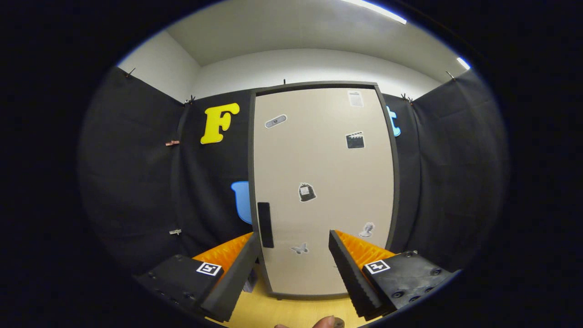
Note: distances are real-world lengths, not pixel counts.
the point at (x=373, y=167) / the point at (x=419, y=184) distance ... 90.1 centimetres.
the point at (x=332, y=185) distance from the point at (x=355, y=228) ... 14.7 centimetres.
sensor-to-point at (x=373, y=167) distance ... 32.8 centimetres.
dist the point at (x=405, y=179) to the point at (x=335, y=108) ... 85.8 centimetres.
